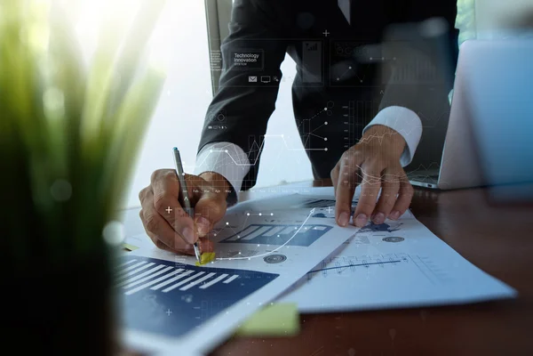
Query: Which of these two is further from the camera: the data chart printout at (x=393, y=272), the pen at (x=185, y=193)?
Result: the pen
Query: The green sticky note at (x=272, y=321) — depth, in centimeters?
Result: ~39.0 centimeters
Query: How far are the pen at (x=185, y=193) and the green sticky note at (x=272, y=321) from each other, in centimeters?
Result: ~23.9 centimeters
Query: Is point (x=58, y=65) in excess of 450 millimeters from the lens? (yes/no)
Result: no
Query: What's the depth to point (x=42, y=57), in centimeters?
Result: ~27.0 centimeters
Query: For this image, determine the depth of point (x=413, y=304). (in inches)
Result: ~15.7 inches
